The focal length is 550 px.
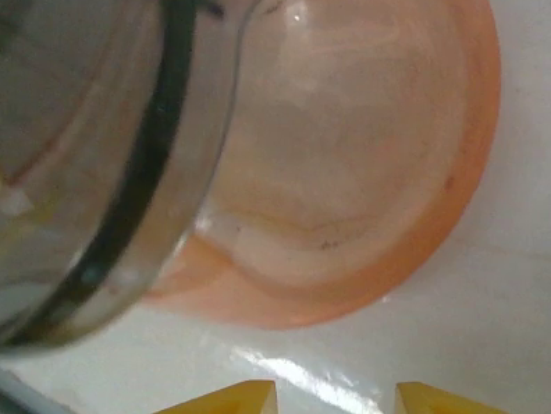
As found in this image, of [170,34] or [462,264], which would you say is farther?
[170,34]

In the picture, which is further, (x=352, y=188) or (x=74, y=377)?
(x=74, y=377)

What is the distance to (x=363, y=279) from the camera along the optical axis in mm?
128

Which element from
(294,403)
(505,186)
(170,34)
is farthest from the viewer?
(170,34)

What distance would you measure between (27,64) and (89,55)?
0.028 m

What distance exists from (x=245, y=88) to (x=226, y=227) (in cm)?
3.8

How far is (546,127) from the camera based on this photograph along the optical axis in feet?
0.363

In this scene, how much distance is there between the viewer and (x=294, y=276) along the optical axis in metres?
0.138

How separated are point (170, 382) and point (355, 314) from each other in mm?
60

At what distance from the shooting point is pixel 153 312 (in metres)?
0.161

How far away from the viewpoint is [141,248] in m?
0.164

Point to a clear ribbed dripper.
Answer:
(41, 88)

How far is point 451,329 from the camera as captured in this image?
117mm

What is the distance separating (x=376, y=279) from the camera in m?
0.127

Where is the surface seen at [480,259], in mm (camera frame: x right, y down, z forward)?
(45, 12, 115)

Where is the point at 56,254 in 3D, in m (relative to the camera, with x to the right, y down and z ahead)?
(-0.069, 0.015, 0.180)

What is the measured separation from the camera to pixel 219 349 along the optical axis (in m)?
0.148

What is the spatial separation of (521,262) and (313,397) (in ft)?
0.195
